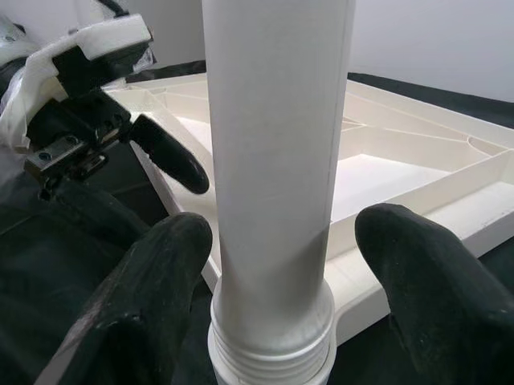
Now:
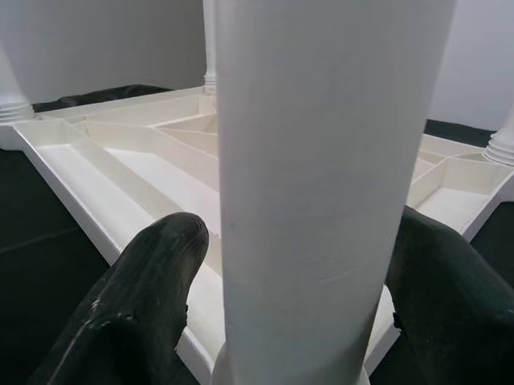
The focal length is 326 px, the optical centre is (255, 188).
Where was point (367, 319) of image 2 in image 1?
on the gripper
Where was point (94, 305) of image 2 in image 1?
on the gripper
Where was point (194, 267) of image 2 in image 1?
on the gripper
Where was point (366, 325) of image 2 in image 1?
on the gripper
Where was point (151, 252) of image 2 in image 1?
on the gripper
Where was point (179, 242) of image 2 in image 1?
on the gripper
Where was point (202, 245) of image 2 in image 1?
on the gripper
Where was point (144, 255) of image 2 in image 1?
on the gripper
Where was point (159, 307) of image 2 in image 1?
on the gripper
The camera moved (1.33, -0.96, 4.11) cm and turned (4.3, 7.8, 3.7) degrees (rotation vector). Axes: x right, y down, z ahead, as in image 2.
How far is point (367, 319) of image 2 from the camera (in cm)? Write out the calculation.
In image 1: it moves with the camera, so can't triangulate
Estimated depth ≈ 7.0 cm
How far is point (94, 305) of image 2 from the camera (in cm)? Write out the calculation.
In image 1: it moves with the camera, so can't triangulate
Estimated depth ≈ 5.8 cm
